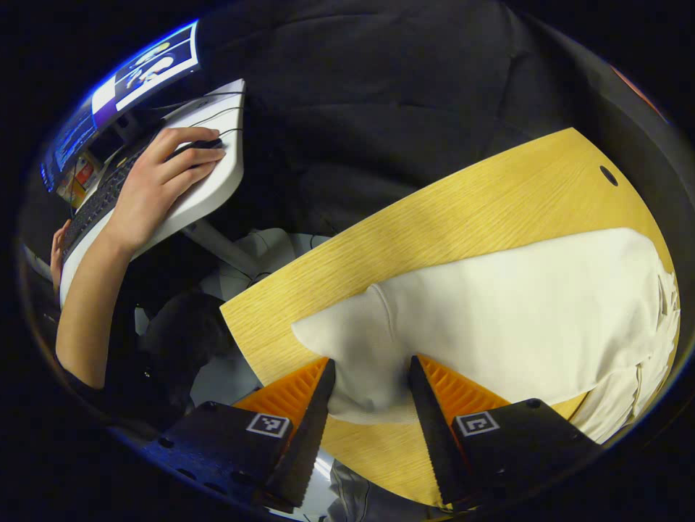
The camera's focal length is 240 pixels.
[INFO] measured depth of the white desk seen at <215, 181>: 0.186m
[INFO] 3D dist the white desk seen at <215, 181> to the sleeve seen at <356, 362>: 0.215m
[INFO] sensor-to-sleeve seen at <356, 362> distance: 0.133m
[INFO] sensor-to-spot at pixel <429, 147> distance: 0.617m
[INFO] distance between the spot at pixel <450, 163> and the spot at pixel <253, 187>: 0.736m
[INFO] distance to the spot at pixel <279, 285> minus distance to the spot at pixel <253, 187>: -0.668m
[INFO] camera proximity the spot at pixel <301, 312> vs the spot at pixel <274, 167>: The spot at pixel <301, 312>
